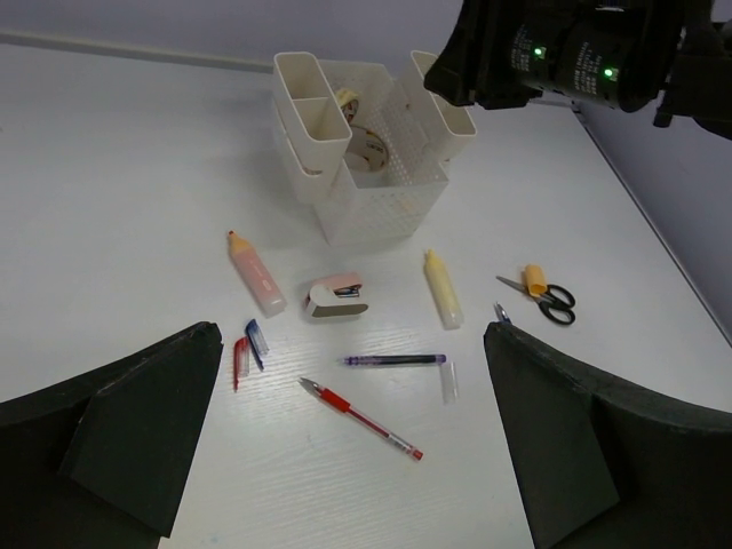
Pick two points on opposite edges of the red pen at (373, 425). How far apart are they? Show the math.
Physical span ≈ 13.7 cm
Edges: (300, 378), (422, 457)
Span in the image = √((422 − 300)² + (457 − 378)²) = 145 px
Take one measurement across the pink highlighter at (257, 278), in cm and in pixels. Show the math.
Physical span ≈ 10.3 cm
Edges: (228, 232), (279, 313)
Span in the image = √((279 − 228)² + (313 − 232)²) = 96 px
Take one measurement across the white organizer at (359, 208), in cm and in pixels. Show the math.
Physical span ≈ 20.2 cm
Edges: (278, 149), (461, 147)
Span in the image = √((461 − 278)² + (149 − 147)²) = 183 px
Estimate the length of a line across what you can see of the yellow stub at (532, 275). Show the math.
Physical span ≈ 4.2 cm
Edges: (529, 264), (539, 294)
Span in the image = √((539 − 529)² + (294 − 264)²) = 32 px
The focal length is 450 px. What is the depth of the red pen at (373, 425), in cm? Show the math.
Distance = focal length × physical span / span in the image = 450 × 13.7 / 145 = 42.5 cm
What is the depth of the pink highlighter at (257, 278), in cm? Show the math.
Distance = focal length × physical span / span in the image = 450 × 10.3 / 96 = 48.3 cm
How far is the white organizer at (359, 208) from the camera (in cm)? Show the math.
Distance = focal length × physical span / span in the image = 450 × 20.2 / 183 = 49.7 cm
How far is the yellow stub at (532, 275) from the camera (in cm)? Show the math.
Distance = focal length × physical span / span in the image = 450 × 4.2 / 32 = 59.1 cm
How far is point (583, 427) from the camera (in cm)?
8.3
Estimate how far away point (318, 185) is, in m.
0.46
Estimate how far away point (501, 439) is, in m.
0.46
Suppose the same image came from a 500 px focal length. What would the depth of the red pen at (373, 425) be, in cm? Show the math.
Distance = focal length × physical span / span in the image = 500 × 13.7 / 145 = 47.2 cm
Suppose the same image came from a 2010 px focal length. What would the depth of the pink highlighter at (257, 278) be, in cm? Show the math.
Distance = focal length × physical span / span in the image = 2010 × 10.3 / 96 = 215.7 cm
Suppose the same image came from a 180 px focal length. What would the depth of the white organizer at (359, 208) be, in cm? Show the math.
Distance = focal length × physical span / span in the image = 180 × 20.2 / 183 = 19.9 cm
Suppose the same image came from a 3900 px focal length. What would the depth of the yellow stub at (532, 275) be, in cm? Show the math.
Distance = focal length × physical span / span in the image = 3900 × 4.2 / 32 = 511.9 cm
